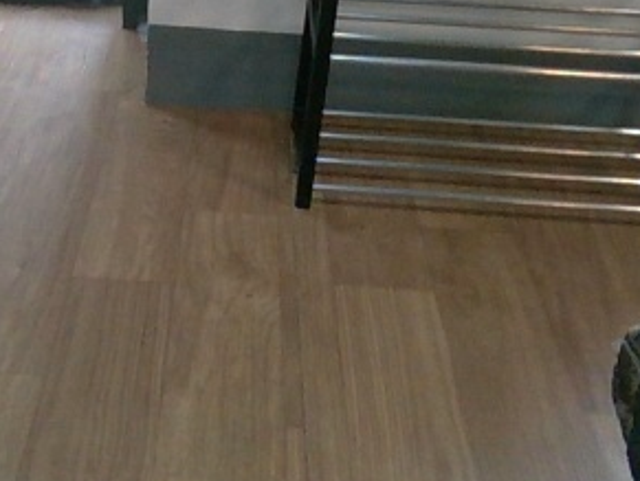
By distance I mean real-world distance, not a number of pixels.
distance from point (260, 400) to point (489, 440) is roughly 7 in
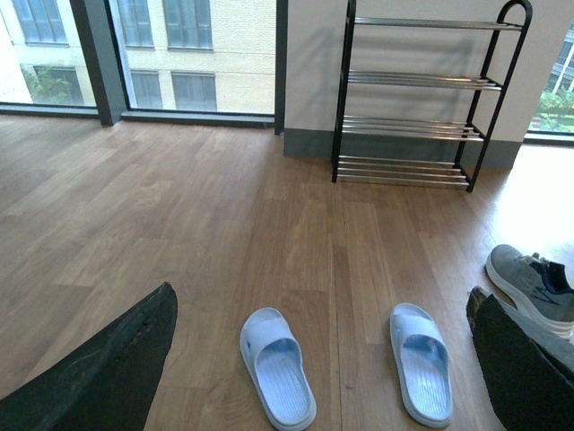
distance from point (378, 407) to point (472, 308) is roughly 23 in
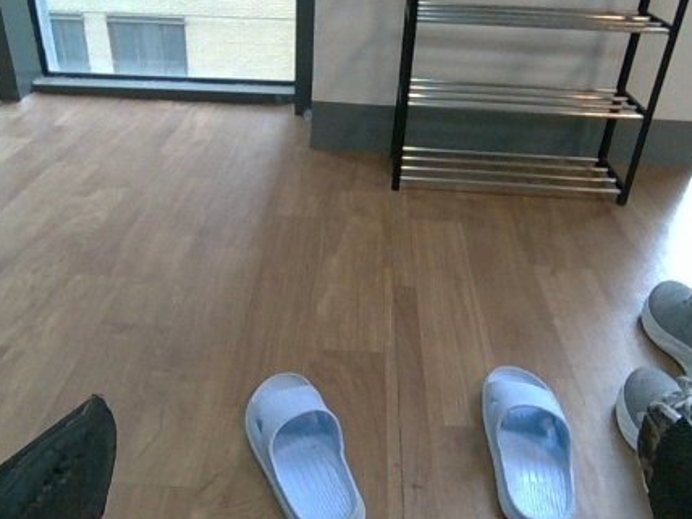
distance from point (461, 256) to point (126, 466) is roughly 26 in
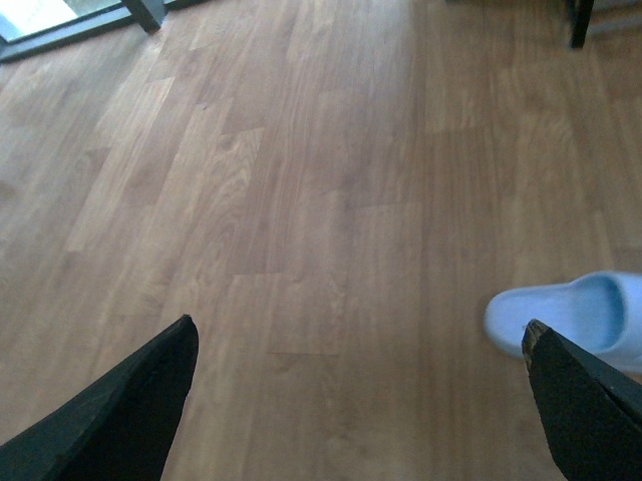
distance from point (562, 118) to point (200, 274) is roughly 26 in
